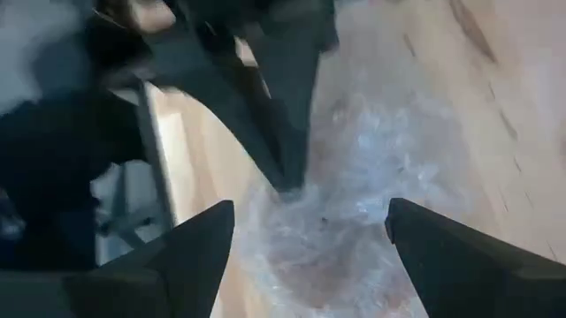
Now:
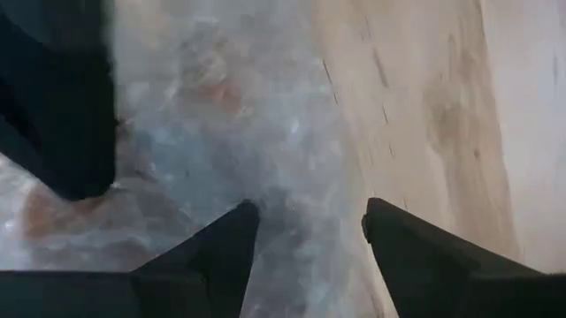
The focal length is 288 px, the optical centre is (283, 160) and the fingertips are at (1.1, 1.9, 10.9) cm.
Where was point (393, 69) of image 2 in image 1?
[521, 123]
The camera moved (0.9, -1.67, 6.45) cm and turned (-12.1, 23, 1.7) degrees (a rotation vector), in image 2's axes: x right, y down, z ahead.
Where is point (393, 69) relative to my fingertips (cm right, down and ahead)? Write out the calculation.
In image 1: (521, 123)
Lens distortion: small, but the shift is too small to rely on once the turn is undone
Depth by eye ≈ 16.4 cm
Right of the camera = (x - centre x) × depth / focal length = (393 - 283) × 16.4 / 288 = 6.3 cm
Down from the camera = (y - centre y) × depth / focal length = (69 - 160) × 16.4 / 288 = -5.2 cm
From the fingertips = (right, down, depth) - fingertips = (6.3, -5.2, 16.4) - (1.1, 1.9, 10.9) = (5.2, -7.1, 5.5) cm
Between the fingers? no
